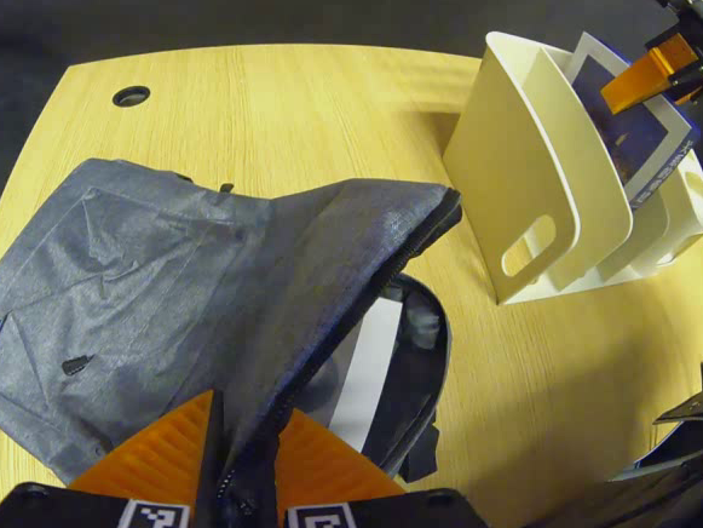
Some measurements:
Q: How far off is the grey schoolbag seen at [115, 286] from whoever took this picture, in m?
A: About 0.269 m from the camera.
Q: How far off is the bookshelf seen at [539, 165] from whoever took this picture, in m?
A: About 0.303 m from the camera.
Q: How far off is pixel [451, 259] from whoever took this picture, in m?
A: About 0.397 m from the camera.
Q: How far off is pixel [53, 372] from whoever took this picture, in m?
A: About 0.220 m from the camera.
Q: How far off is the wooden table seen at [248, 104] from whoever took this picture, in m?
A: About 0.455 m from the camera.
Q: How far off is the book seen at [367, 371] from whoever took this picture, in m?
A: About 0.291 m from the camera.
